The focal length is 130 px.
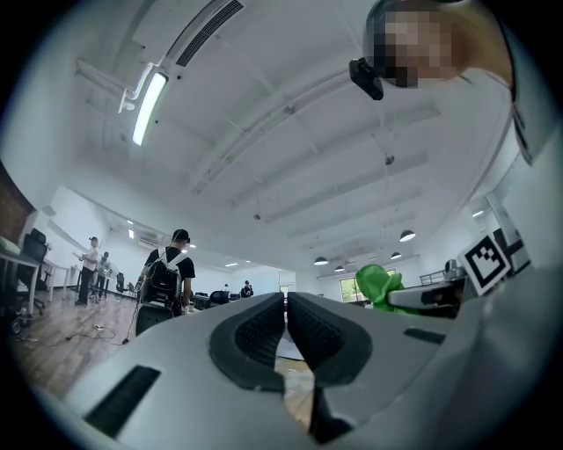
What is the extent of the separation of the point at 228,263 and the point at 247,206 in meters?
2.79

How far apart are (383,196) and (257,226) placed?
13.674ft

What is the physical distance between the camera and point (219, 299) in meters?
1.68

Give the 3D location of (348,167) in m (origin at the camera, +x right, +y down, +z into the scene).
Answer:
(1.543, -1.337, 2.743)

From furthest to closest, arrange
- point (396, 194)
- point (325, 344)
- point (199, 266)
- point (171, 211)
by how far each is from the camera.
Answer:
point (199, 266) → point (396, 194) → point (171, 211) → point (325, 344)

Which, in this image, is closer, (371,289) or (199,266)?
(371,289)

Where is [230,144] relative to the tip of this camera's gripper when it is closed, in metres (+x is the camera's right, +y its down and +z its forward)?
(-0.939, -1.488, 1.946)

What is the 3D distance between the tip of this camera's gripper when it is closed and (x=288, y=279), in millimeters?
5756

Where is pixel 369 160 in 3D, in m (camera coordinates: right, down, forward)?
(1.987, -1.467, 2.508)

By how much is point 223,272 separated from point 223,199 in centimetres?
338.2

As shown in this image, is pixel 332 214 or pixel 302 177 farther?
pixel 332 214

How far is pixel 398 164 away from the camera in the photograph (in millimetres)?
2467

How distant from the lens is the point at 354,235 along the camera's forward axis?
15.774ft

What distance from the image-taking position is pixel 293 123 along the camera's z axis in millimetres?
1901

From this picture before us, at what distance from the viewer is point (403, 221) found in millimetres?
4005

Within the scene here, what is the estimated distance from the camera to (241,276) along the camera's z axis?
5.42 m

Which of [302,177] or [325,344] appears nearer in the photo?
[325,344]

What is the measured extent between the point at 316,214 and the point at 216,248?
3.20m

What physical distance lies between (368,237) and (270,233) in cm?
395.4

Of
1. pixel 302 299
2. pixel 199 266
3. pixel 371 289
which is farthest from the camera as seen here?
pixel 199 266

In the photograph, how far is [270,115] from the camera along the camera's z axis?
5.441 ft

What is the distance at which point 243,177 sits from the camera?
295.9 centimetres

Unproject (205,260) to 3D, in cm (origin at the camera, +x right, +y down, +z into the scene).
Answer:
(-310.2, 145.1, 480.7)

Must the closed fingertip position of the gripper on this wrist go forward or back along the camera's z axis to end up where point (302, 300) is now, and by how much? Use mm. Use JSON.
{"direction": "back", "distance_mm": 24}

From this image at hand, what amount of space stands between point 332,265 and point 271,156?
5290 millimetres

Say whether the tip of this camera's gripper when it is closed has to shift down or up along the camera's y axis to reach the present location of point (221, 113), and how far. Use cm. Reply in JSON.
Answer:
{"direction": "up", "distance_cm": 177.9}

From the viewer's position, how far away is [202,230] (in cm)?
314.0
